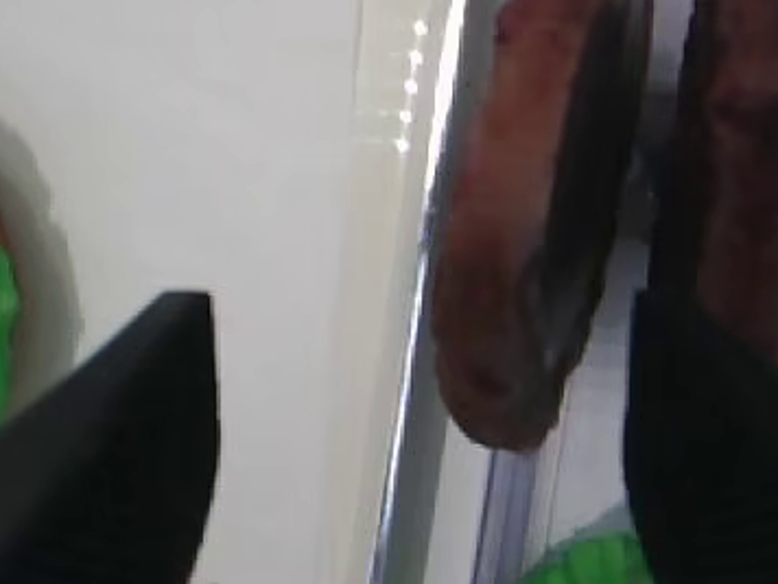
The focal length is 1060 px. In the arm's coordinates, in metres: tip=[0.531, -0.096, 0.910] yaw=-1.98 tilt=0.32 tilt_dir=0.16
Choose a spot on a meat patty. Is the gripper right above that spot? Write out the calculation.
Meat patty: at (536, 195)
Going straight down, the gripper lands at: (461, 346)
Offset right in the image ~ 0.011 m
Offset up in the image ~ 0.023 m
Image right, in the arm's axes = (cos(yaw), sin(yaw)) = (cos(-1.98), sin(-1.98)) = (-0.398, -0.917)
Image up, in the arm's axes = (-sin(yaw), cos(yaw)) = (0.917, -0.398)
Move = offset right * image right + offset up * image up = 0.011 * (-0.398, -0.917) + 0.023 * (0.917, -0.398) = (0.017, -0.019) m
Goal = tip + move = (0.531, -0.096) + (0.017, -0.019) = (0.548, -0.115) m
Length of the move = sqrt(0.017**2 + (-0.019)**2) = 0.025 m
Lined up (within 0.02 m)? 0.025 >= 0.02, so no
